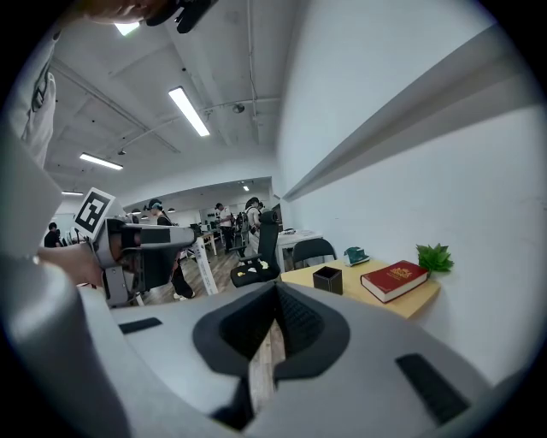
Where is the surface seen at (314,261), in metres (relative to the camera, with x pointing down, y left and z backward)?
(0.677, -0.630, -1.988)

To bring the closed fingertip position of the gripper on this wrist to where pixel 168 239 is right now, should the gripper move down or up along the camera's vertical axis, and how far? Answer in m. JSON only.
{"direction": "up", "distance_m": 0.026}

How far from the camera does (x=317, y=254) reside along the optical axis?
49.76 inches

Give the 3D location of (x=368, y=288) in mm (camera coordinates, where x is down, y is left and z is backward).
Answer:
(298, -403, -445)

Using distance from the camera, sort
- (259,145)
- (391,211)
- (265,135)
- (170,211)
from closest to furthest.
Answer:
(391,211)
(265,135)
(259,145)
(170,211)

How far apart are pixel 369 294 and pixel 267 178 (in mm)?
3608

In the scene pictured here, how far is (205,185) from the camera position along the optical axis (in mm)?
3360

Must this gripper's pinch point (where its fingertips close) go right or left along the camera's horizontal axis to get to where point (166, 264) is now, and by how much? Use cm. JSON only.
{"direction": "left", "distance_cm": 16.8}

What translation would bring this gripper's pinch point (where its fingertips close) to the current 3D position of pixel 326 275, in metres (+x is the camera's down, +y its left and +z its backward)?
(0.195, -0.234, -0.422)

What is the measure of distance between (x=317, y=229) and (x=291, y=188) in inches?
35.59

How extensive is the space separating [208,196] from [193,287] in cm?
338.5

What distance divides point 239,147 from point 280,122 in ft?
5.650

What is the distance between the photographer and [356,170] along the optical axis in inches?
31.12

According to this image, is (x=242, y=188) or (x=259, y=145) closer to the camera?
(x=259, y=145)

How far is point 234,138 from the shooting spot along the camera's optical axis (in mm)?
3210

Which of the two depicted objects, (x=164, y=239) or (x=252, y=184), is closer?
(x=164, y=239)

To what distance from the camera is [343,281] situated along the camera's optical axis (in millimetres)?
575

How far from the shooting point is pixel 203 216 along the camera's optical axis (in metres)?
4.467

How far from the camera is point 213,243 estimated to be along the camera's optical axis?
4.222 meters

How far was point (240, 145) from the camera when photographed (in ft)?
11.235

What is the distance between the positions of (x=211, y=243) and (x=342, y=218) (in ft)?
14.638

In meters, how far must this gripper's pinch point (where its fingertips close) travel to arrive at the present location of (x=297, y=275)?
0.723

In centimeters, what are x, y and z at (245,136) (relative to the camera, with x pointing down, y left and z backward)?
(-236.2, 83.7, -325.0)

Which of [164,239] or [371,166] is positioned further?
[371,166]

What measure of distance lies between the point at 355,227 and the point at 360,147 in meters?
0.577

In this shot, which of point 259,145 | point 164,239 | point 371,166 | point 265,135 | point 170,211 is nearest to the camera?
point 164,239

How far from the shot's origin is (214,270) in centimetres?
279.4
